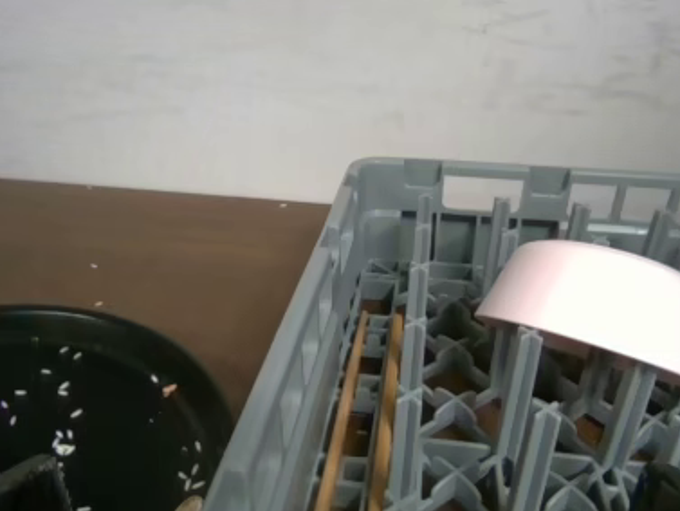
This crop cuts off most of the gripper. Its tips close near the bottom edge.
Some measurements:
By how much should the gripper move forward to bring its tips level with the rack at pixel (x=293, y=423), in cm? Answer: About 13.1 cm.
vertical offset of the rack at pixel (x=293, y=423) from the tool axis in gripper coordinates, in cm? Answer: Down by 9.2 cm.
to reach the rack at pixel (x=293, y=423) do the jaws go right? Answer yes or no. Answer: No.
